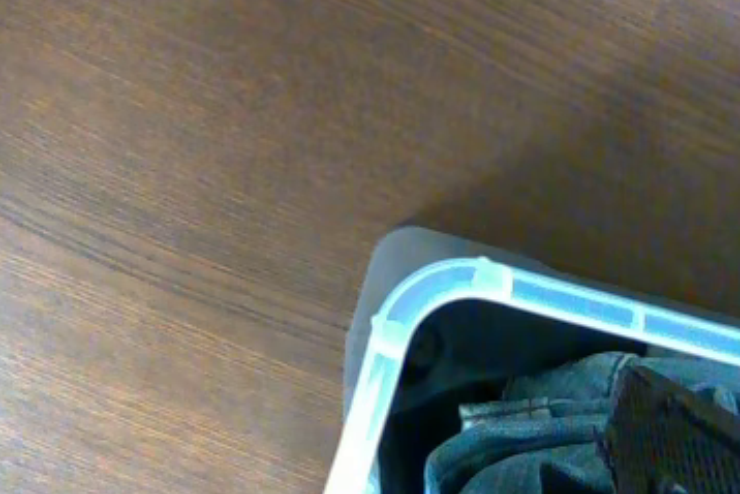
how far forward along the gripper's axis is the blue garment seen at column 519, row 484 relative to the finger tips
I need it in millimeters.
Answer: about 67mm
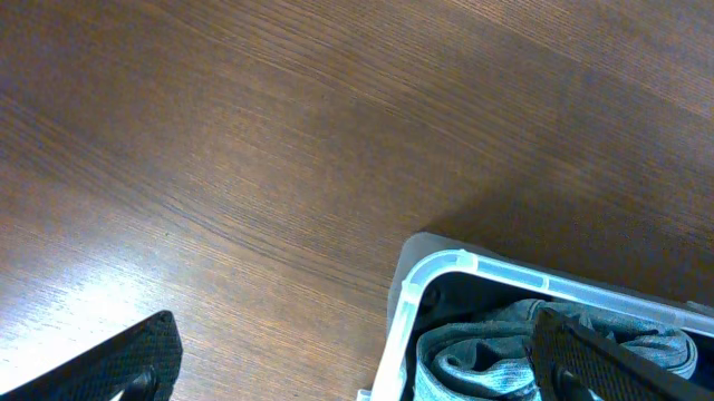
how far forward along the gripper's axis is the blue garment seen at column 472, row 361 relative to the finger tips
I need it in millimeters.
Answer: about 78mm
